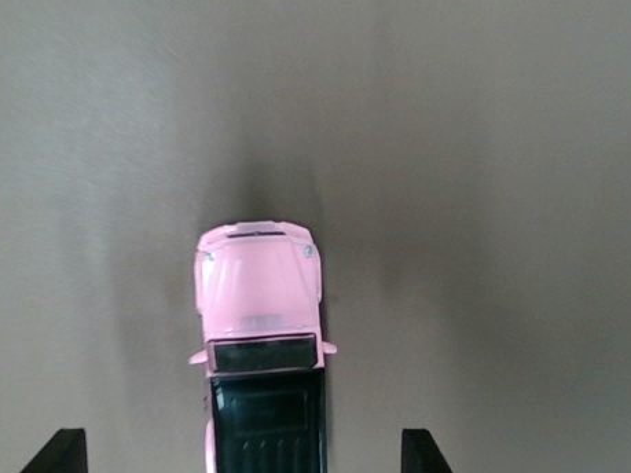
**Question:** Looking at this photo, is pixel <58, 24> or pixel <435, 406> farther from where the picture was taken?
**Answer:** pixel <435, 406>

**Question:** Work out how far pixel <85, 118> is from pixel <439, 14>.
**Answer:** about 15.6 centimeters

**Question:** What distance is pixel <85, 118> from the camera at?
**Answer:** about 21.4 centimeters

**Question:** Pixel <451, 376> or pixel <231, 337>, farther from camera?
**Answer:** pixel <451, 376>

